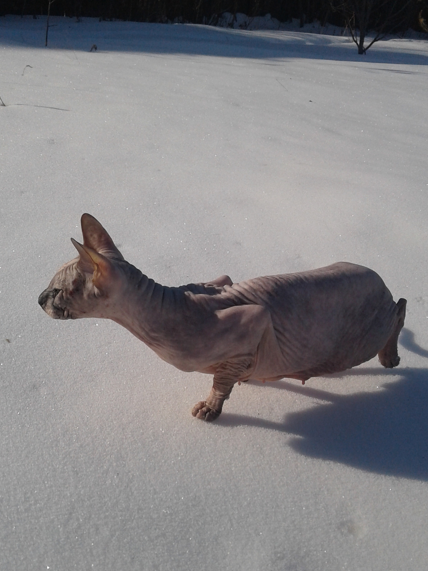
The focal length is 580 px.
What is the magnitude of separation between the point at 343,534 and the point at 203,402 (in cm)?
55

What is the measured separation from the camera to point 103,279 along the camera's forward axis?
58.7 inches

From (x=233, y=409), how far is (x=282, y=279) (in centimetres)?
44

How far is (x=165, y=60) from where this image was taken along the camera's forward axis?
5.46 m

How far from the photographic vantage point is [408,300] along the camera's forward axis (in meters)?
2.30

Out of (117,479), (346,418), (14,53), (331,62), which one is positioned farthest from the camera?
(331,62)

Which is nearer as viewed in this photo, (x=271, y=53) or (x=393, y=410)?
(x=393, y=410)

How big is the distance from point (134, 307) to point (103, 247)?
19cm

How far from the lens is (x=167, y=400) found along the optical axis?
182cm

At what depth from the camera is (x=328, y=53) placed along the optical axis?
25.3 feet

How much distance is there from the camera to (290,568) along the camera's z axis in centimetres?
135

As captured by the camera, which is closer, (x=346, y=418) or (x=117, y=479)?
(x=117, y=479)

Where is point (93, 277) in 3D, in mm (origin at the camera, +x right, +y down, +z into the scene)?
(-315, -20, 1489)

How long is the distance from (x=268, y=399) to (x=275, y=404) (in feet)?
0.10

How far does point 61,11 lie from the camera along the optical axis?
8.80m

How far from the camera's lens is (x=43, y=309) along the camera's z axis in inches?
71.3

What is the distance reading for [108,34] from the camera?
6857mm

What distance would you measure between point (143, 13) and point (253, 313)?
26.8ft

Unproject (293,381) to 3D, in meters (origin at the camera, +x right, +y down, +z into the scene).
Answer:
(0.27, 0.33, 1.98)

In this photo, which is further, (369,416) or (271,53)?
(271,53)

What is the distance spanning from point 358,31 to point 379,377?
10922 millimetres

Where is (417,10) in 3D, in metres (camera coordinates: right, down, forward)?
(4.28, -5.78, 12.54)

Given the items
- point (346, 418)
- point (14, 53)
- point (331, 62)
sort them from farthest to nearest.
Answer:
point (331, 62)
point (14, 53)
point (346, 418)
